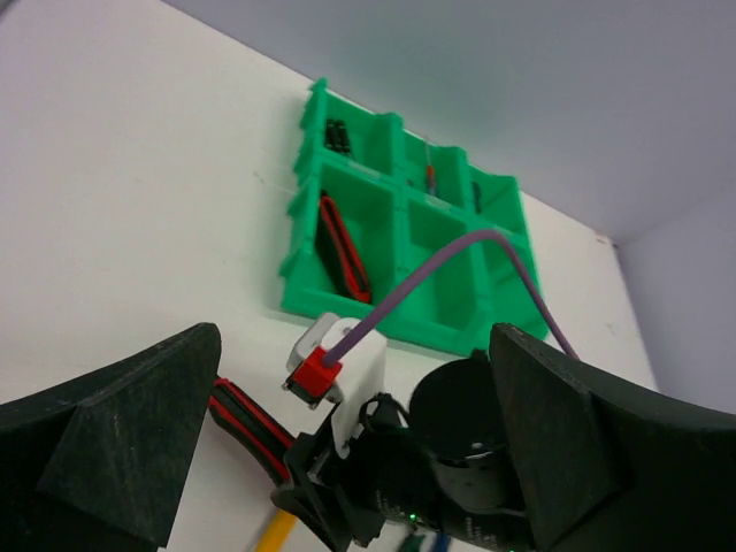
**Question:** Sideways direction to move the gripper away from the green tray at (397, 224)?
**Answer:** left

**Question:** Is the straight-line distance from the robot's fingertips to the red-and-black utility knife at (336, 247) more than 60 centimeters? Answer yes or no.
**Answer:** no

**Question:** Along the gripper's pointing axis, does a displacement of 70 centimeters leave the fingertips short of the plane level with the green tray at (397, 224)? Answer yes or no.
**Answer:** no

